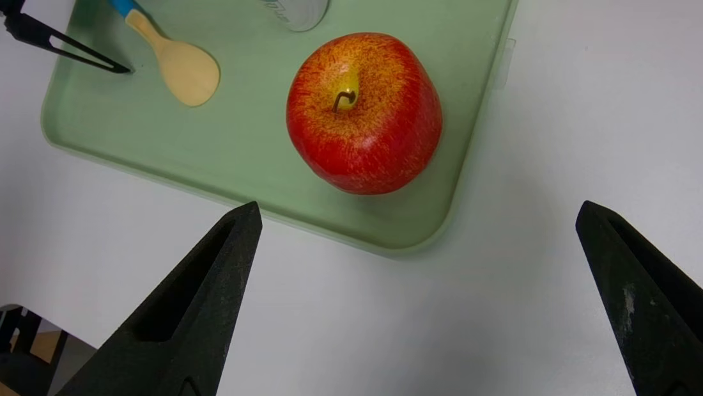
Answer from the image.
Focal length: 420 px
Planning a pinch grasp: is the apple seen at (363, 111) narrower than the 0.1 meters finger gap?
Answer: Yes
